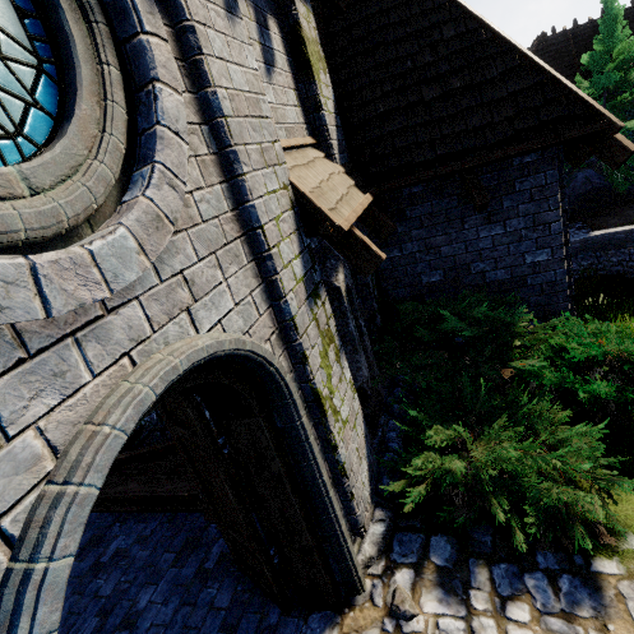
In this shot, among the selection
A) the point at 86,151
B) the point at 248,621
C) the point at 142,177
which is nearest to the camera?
the point at 86,151

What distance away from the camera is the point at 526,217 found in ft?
20.1

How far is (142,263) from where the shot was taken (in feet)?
6.09

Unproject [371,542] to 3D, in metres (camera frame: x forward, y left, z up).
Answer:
(3.94, -0.53, -2.17)

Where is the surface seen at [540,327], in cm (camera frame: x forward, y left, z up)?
(541, -294, -13)

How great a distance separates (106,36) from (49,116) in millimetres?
568

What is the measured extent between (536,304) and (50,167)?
267 inches

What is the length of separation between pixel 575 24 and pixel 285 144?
2707 cm

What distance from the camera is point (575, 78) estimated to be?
2025 centimetres

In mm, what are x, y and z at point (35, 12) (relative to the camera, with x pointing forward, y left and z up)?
(1887, 1315, 1423)

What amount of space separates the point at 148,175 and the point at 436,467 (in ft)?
11.8

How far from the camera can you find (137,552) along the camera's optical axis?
188 inches

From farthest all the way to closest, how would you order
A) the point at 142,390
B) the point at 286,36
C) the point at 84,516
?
the point at 286,36, the point at 142,390, the point at 84,516

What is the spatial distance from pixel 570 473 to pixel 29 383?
4451 millimetres

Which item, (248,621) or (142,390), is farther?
(248,621)

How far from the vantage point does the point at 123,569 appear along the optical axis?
4.62m

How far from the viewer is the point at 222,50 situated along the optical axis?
2.83m

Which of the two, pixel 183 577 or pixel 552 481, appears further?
pixel 183 577

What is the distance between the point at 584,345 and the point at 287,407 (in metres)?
4.48

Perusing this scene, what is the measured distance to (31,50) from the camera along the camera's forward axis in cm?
183

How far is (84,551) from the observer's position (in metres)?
5.06

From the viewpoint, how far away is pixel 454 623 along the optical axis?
325 centimetres

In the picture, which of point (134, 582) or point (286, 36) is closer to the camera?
point (134, 582)
